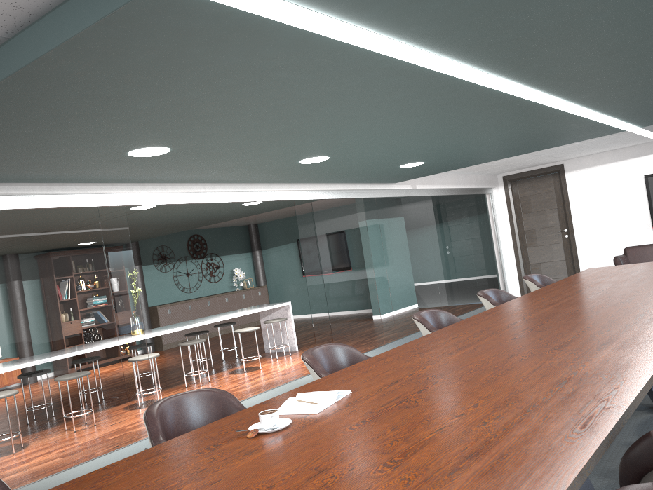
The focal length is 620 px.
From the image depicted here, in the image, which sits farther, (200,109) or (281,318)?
(281,318)

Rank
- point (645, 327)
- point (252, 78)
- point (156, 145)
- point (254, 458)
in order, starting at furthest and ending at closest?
point (156, 145), point (645, 327), point (252, 78), point (254, 458)

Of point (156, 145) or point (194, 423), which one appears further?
point (156, 145)

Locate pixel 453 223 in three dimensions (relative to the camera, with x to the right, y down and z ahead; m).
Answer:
(1.91, -0.33, 9.30)

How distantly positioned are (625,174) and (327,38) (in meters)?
8.50

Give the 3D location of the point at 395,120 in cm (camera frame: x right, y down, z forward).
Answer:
(43, -79, 393)

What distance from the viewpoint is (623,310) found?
3.36 meters

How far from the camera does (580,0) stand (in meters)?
2.26

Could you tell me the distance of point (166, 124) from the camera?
3168 mm

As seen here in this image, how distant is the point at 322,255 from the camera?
673cm

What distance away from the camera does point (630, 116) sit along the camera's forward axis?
17.2 ft

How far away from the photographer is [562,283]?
5.31 m

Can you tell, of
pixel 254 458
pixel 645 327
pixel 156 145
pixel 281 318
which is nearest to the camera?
pixel 254 458

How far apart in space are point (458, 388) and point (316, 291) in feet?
14.4

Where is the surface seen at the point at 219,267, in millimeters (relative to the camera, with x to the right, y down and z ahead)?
(-2275, 481, 13330)

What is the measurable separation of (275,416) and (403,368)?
34.3 inches

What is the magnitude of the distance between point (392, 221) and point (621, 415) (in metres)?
6.34

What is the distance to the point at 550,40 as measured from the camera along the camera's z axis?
271 centimetres

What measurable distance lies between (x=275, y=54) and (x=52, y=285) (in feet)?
9.12

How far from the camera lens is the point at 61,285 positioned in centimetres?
438

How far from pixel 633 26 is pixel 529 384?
1663mm

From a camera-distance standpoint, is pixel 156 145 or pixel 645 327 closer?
pixel 645 327

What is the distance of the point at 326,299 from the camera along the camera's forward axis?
6.68 m
